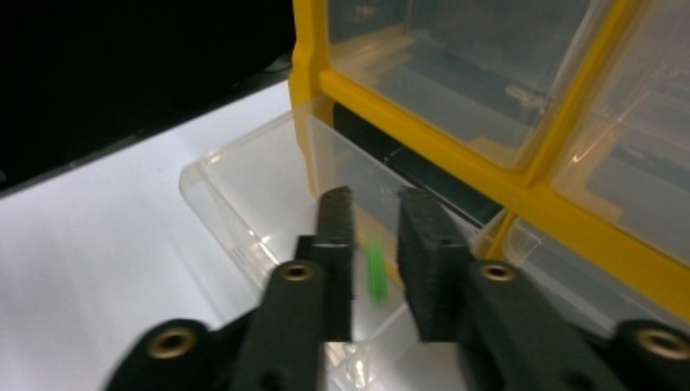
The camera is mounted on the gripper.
Depth-wise, of the point at (285, 106) and the point at (144, 305), the nearer is the point at (144, 305).
The camera's distance to the point at (607, 36) comes out to 90 mm.
The z-distance from the camera to the point at (319, 82) is 194 mm.
